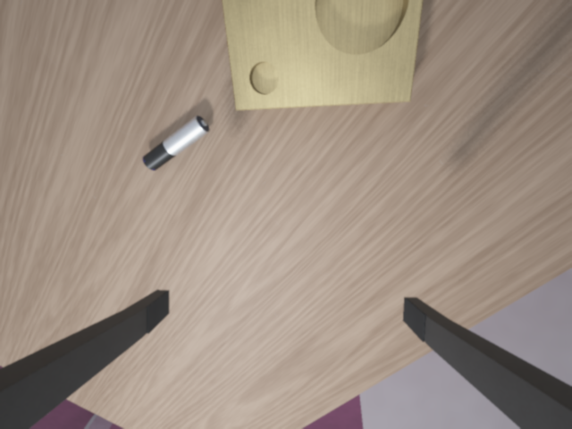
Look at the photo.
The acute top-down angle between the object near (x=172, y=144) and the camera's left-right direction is 33°.
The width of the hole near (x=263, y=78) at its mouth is 1.4 cm.
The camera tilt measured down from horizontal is 63°.
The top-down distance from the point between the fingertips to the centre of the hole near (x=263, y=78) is 9.7 cm.
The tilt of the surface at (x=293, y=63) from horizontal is 0°.
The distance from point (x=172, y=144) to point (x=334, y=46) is 9.8 cm.
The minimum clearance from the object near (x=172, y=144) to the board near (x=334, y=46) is 2.3 cm.
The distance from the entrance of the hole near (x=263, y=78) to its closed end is 0.6 cm.
